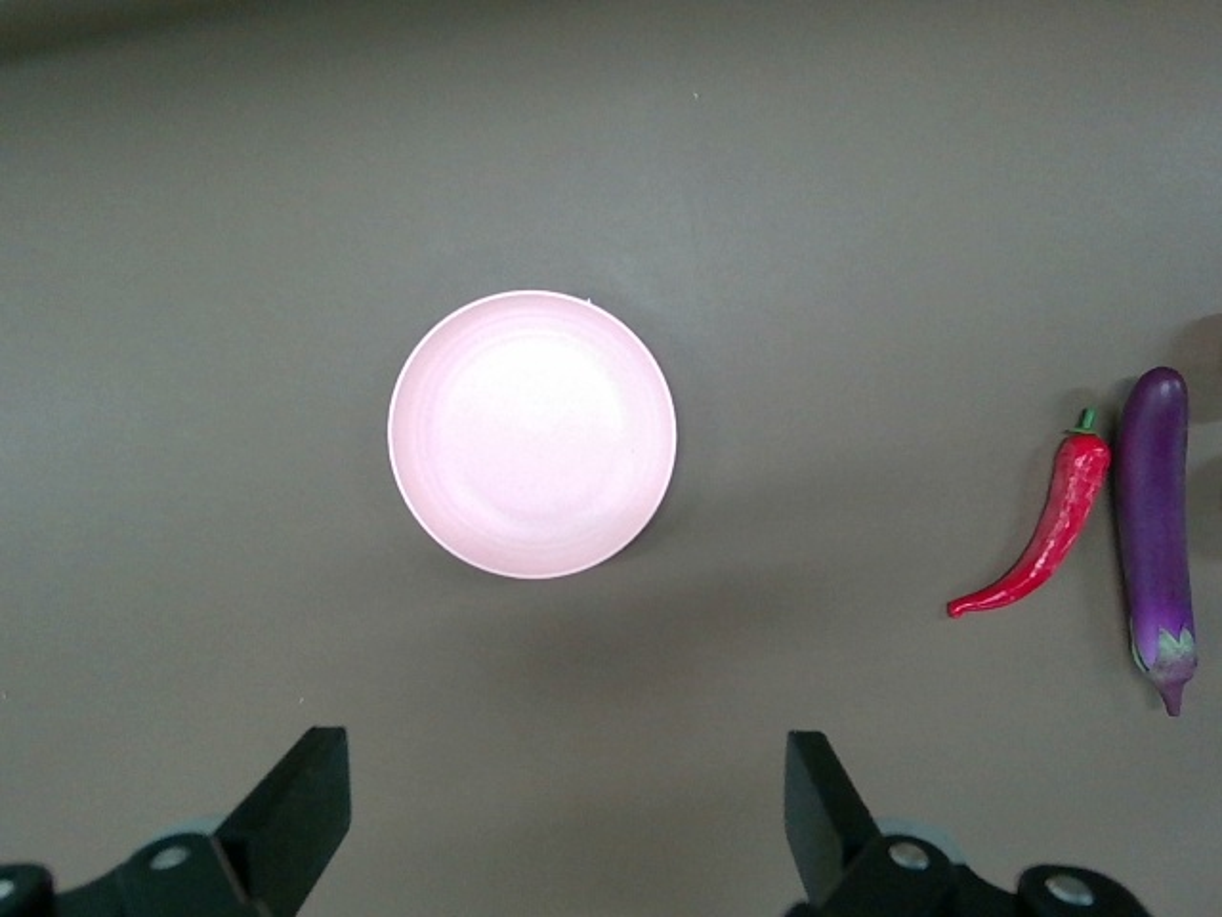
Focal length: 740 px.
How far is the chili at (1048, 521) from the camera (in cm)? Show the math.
Real size ~ 14.4 cm
Endpoints: (986, 611), (1105, 440)
Size in pixels = sqrt((1105 - 986)**2 + (611 - 440)**2) = 208 px
Depth = focal length * real size / size in pixels = 740 * 14.4 / 208 = 51.2 cm
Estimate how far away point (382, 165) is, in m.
0.513
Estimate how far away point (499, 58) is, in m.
0.505
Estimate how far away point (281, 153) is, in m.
0.512
